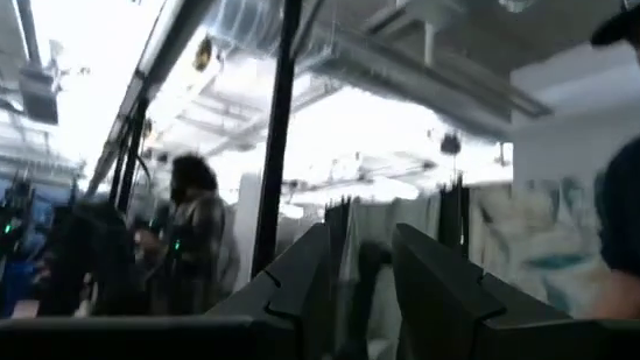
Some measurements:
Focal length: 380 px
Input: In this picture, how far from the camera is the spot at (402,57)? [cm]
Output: 315.3 cm.
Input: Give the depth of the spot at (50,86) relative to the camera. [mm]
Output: 4059 mm.
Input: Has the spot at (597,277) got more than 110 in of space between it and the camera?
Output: No.
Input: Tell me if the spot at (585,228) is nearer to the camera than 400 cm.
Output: Yes.
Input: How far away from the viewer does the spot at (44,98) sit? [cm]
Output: 426.2 cm.
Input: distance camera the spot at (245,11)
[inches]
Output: 96.3 in.
